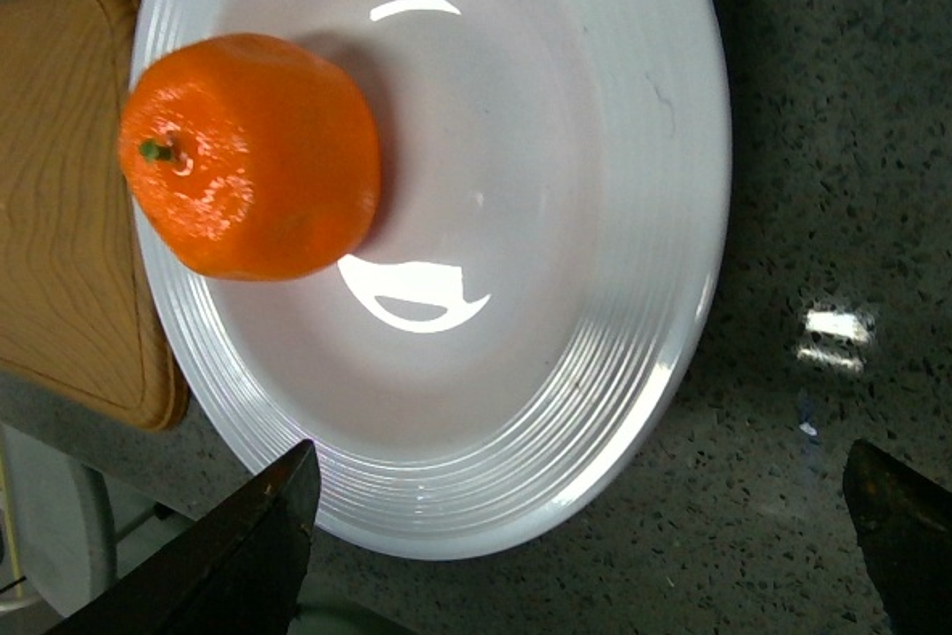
Taken left-right from the claw, the orange is located 76mm left.
In the pointing direction, the distance still to close between the jaws and the orange is 86mm.
To bring the jaws onto the orange vertically in the wrist view, the gripper should travel 26mm up.
The left/right displacement of the plate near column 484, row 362 relative to the tool tip is 17mm left.
